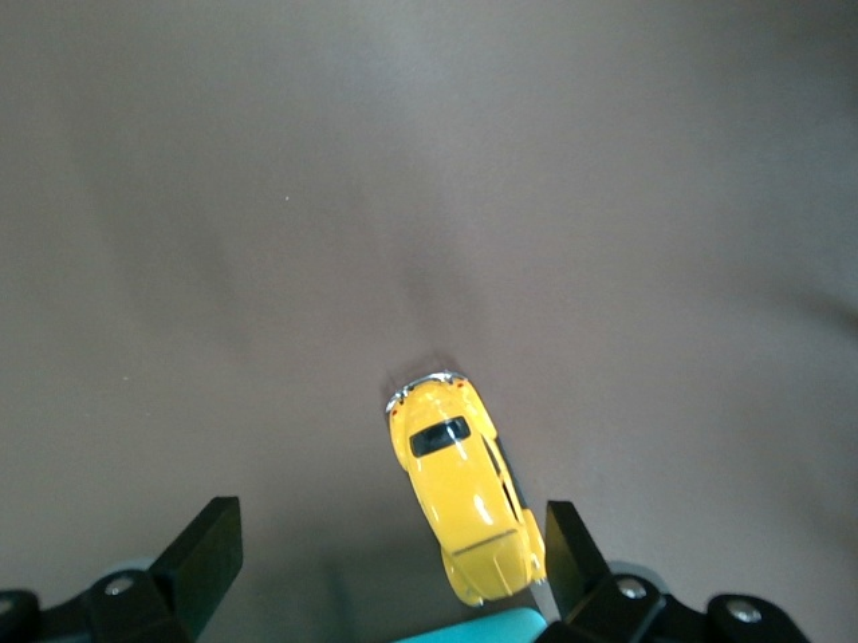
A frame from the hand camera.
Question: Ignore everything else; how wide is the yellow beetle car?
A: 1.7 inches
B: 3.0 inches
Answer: A

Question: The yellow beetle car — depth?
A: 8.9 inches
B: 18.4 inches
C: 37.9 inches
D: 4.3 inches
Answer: A

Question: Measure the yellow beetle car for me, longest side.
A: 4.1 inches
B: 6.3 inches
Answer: A

